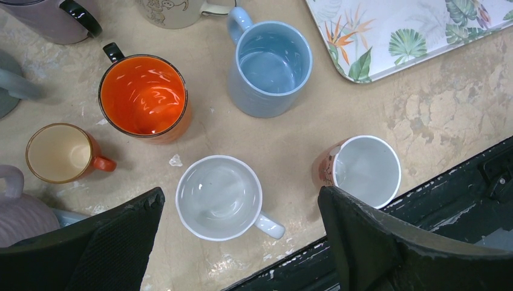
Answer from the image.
> Left of the end effector or right of it, where's the looped handle located at (11, 174)?
Left.
> Lateral shift needed to align the end effector with the leaf-printed tray located at (382, 34)?
20.3 cm right.
> The blue mug located at (273, 60), relative to the gripper: left side or right side?
Right.
> Robot, is the salmon mug located at (143, 97) under 10 cm from your finger tips? Write 1 for yes and 0 for no.
0
